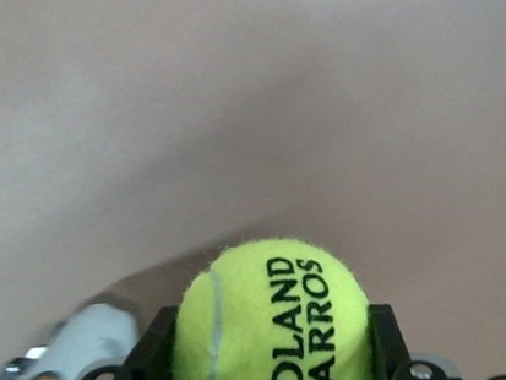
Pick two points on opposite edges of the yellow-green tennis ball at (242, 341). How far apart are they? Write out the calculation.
Physical size ~ 5.4 cm
Endpoints: (174, 341), (370, 341)
Size in pixels = 370 - 174 = 196 px
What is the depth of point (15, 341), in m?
0.525
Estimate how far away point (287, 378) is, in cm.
11.6
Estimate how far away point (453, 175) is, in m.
0.443
